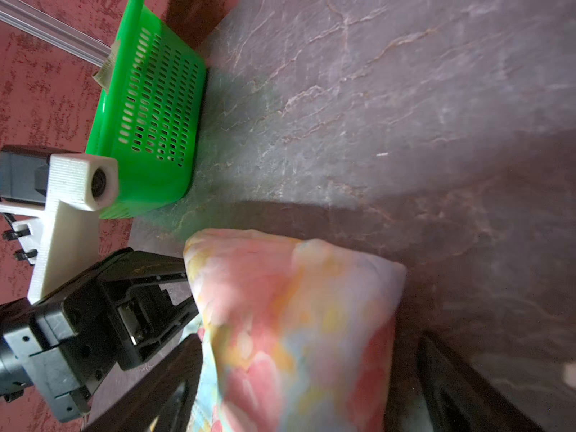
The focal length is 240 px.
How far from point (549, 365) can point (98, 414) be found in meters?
0.629

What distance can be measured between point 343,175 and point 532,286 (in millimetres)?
91

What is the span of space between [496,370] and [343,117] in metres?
0.130

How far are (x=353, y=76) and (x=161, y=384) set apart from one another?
164 mm

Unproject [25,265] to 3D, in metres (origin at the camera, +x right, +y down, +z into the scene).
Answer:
(-0.506, 0.089, 0.515)

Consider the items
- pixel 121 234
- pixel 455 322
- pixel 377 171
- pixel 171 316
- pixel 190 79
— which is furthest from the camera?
pixel 121 234

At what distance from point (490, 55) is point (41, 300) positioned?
0.254 m

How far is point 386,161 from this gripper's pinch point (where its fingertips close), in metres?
0.089

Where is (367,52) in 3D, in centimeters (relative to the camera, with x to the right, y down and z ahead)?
(4.7, -9.1, 13.9)

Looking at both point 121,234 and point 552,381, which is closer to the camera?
point 552,381

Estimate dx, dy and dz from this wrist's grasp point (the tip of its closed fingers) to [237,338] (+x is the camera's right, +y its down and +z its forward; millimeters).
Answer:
(-26, -3, 4)

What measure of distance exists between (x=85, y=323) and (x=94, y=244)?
55mm

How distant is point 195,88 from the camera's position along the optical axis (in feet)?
1.076

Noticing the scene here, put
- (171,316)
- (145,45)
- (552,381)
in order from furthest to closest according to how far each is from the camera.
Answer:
1. (145,45)
2. (171,316)
3. (552,381)

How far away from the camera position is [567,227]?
0.225ft

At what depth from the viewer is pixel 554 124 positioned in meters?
0.074

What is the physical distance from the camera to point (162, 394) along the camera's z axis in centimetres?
7.8

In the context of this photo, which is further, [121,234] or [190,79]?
[121,234]

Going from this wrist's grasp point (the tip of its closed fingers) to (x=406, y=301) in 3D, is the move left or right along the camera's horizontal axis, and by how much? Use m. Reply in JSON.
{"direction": "right", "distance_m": 0.045}

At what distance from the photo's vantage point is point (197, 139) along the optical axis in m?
0.334

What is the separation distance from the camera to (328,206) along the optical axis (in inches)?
5.67

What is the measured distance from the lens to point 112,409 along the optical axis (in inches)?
2.71

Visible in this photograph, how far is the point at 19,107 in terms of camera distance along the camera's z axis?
49.3 centimetres

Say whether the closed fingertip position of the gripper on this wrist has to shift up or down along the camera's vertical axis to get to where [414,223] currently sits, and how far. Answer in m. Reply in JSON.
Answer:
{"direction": "up", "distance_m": 0.045}

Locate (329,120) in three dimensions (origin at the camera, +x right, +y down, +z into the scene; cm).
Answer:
(2.7, -5.8, 15.4)

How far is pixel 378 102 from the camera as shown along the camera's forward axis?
128mm

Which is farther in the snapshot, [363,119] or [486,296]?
[363,119]
